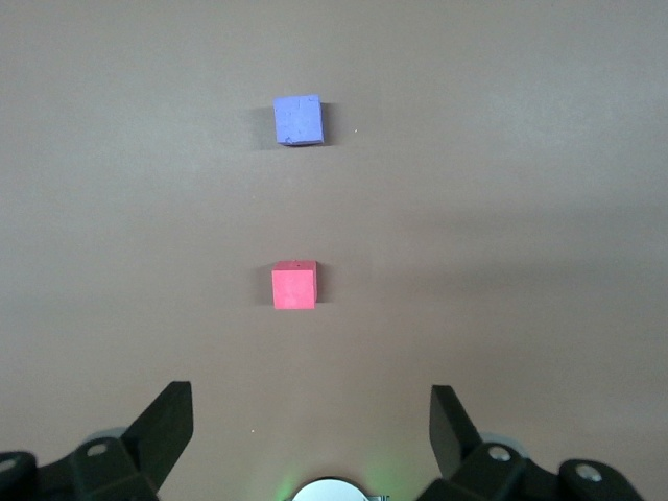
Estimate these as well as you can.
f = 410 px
How far do you reckon the purple-blue cube @ x=300, y=119 is from the pinkish-red cube @ x=293, y=285?

23.0 cm

How much is the width of the purple-blue cube @ x=300, y=119?

6.4 cm

